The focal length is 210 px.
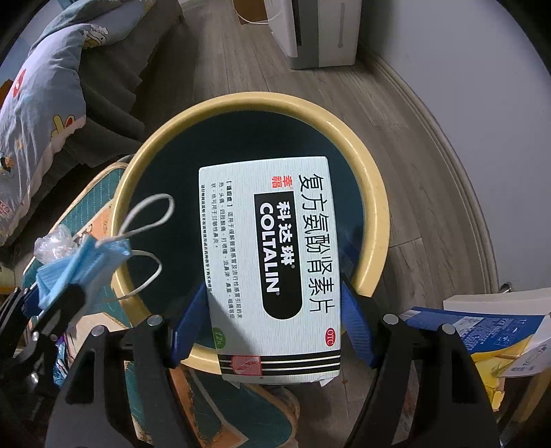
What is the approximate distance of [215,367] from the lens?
4.91 inches

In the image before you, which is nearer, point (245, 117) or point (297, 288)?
point (297, 288)

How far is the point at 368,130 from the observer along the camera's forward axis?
1.525 ft

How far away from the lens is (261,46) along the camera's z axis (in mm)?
639

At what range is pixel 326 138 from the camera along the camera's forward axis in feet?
0.586

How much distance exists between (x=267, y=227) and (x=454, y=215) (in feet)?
1.717

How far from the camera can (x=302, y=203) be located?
10.5 centimetres

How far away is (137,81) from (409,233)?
0.868 m

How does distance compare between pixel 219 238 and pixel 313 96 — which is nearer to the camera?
pixel 219 238

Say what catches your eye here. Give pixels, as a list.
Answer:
- mask [76, 265]

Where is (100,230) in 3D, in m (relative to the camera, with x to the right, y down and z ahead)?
(-0.224, 0.006, 0.207)

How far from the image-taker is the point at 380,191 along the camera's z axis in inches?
5.68

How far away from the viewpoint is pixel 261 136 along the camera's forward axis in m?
0.230

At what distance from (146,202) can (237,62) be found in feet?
2.344

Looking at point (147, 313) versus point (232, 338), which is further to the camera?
point (147, 313)

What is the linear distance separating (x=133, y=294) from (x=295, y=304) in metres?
0.145

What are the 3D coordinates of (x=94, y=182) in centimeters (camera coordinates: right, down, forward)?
(-27.1, -6.5, 23.1)

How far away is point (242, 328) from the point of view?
0.337ft
